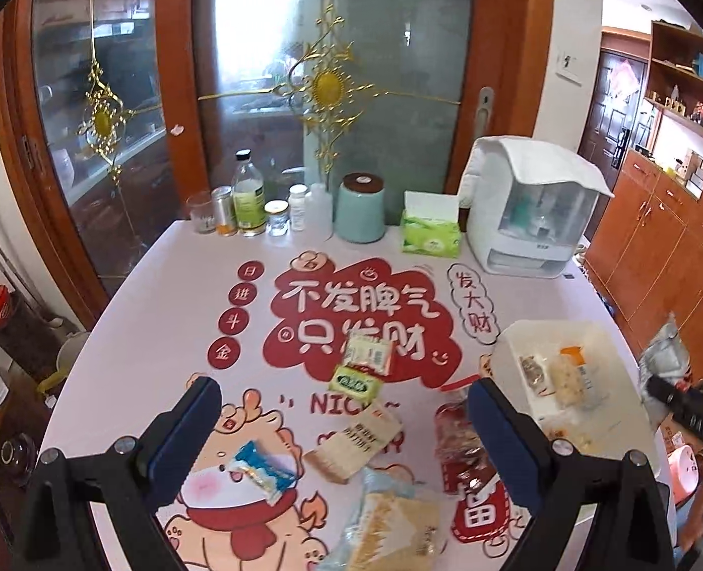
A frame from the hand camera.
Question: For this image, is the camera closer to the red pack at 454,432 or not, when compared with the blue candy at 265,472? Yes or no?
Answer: No.

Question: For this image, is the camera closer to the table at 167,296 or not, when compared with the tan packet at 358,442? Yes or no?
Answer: No.

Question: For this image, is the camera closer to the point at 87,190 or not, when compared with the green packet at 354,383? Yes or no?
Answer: No.

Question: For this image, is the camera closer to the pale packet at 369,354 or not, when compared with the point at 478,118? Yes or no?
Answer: Yes.

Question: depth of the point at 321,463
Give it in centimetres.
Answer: Approximately 33.6 centimetres.

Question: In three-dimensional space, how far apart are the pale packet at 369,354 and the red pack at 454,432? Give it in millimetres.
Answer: Approximately 173 millimetres.

